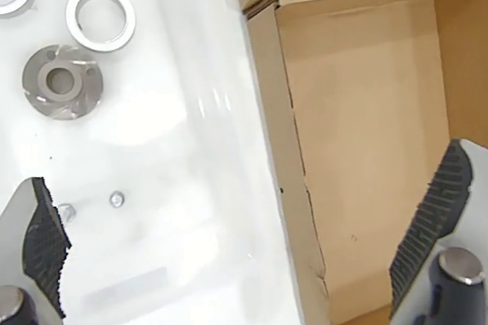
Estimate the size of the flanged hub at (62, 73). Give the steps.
Real span ≈ 5.5 cm
Edges: (62, 45), (62, 120)
Span in pixels = 120 - 45 = 75 px
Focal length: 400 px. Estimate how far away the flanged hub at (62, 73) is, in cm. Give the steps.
Distance from the camera = focal length × real span / span in pixels = 400 × 5.5 / 75 = 29.3 cm
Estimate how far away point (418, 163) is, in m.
0.407
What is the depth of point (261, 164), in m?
0.356
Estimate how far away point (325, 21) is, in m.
0.357
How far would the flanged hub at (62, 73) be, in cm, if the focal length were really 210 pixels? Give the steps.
Distance from the camera = focal length × real span / span in pixels = 210 × 5.5 / 75 = 15.4 cm
